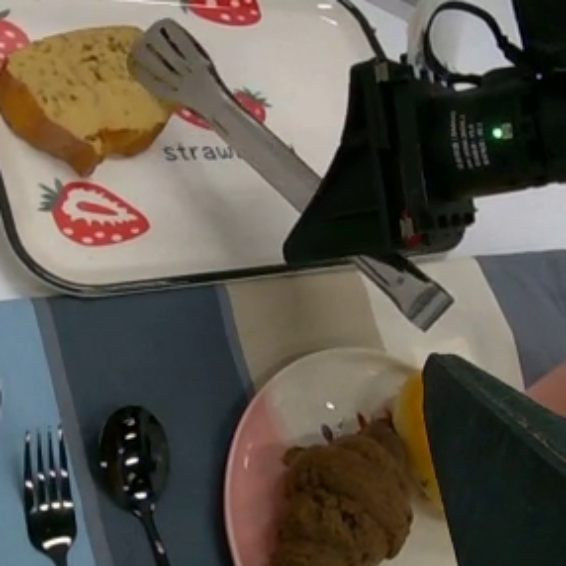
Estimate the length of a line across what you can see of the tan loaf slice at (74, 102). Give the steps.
Real size ~ 8.6 cm
Endpoints: (10, 127), (132, 81)
Size in the image = sqrt((132 - 10)**2 + (127 - 81)**2) = 130 px
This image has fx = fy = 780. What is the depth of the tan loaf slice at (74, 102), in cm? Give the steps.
Distance from the camera = focal length * real size / size in the image = 780 * 8.6 / 130 = 51.6 cm
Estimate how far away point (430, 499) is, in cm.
46.1
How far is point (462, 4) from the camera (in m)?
0.41
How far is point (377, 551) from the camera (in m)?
0.40
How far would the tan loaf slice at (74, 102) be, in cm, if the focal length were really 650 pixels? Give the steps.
Distance from the camera = focal length * real size / size in the image = 650 * 8.6 / 130 = 43.0 cm
